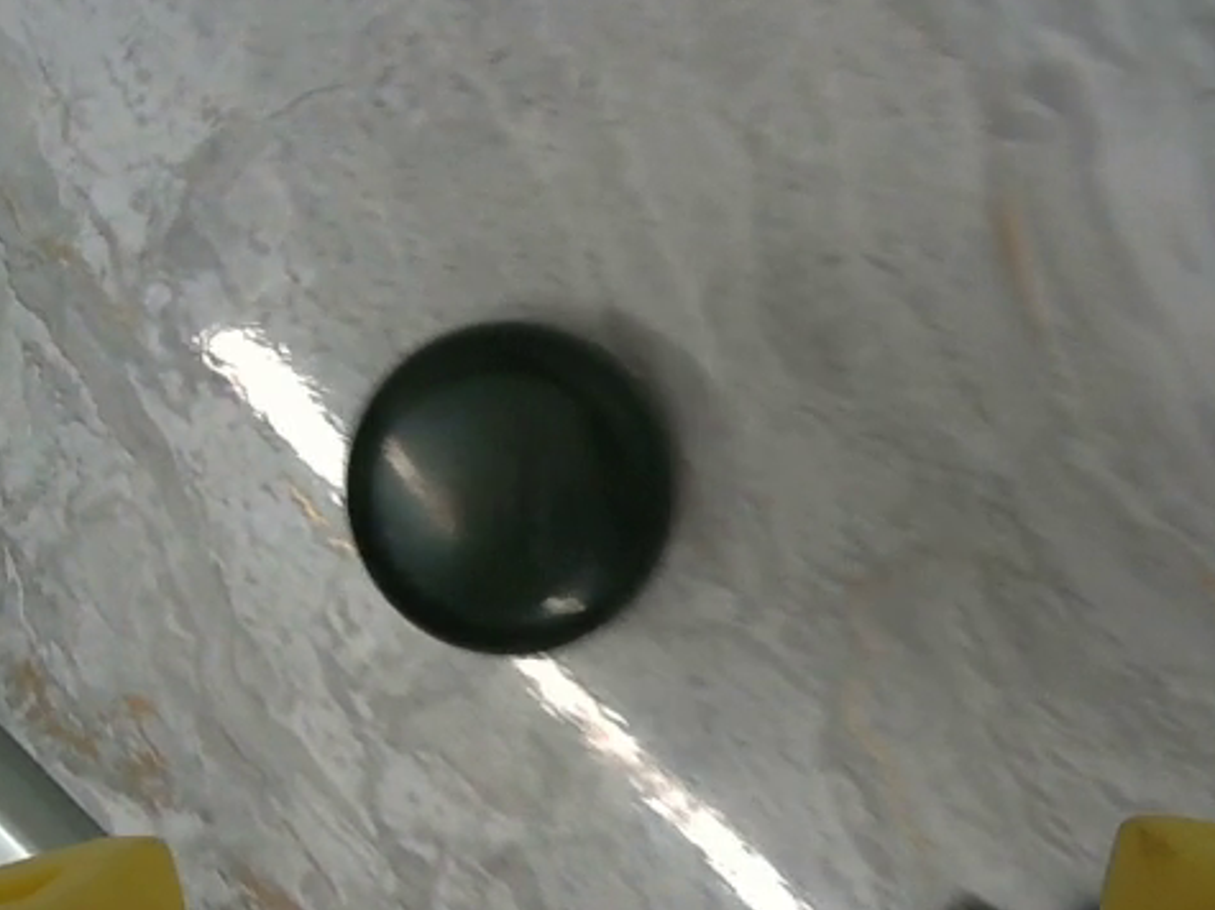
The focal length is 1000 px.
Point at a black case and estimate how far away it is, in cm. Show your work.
Pixel: (507, 489)
Edges: (362, 414), (659, 563)
Apparent size = sqrt((659 - 362)^2 + (563 - 414)^2) = 332 px
Real size: about 4.8 cm
Depth = focal length * real size / apparent size = 1000 * 4.8 / 332 = 14.5 cm
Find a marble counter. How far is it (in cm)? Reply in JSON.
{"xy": [963, 267], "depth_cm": 14.4}
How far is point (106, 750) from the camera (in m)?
0.177
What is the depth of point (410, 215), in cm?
15.4
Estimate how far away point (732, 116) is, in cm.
14.5
